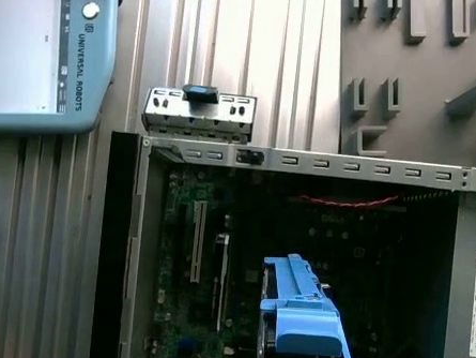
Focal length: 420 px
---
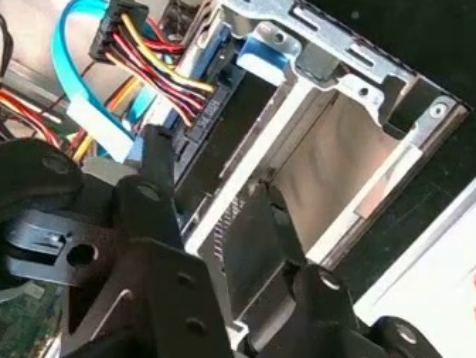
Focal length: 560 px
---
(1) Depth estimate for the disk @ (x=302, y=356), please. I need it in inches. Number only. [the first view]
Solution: 4.3
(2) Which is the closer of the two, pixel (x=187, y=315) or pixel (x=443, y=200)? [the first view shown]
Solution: pixel (x=443, y=200)
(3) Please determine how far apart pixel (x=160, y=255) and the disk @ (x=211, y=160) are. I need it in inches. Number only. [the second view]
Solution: 5.0
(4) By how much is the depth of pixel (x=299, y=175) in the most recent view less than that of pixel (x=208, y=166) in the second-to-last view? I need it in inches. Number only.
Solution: 4.5
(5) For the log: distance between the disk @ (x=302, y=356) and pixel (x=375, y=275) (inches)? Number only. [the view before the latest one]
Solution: 14.0
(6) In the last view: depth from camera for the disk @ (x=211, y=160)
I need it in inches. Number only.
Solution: 8.7
